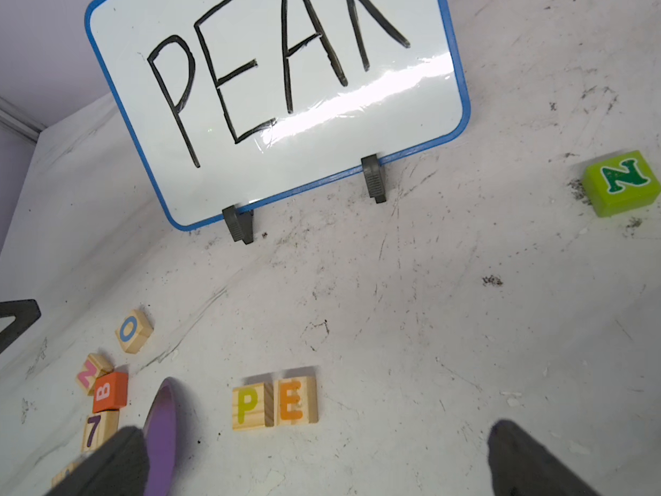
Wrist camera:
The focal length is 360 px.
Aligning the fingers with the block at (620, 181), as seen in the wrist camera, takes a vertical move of 2 centimeters up.
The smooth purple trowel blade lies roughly 26 centimeters from the fingertips.
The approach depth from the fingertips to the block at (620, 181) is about 15 centimeters.
